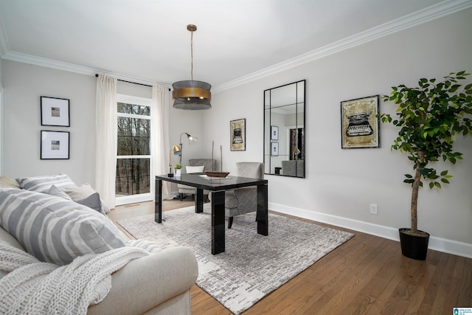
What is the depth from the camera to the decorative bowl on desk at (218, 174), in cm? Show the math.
Edges: (205, 173), (229, 173)
Actual size parallel to the image plane ≈ 32.6 cm
Size in pixels = 229 - 205 = 24 px
Focal length ≈ 230 px
Distance = focal length × actual size / size in pixels = 230 × 32.6 / 24 = 312.4 cm
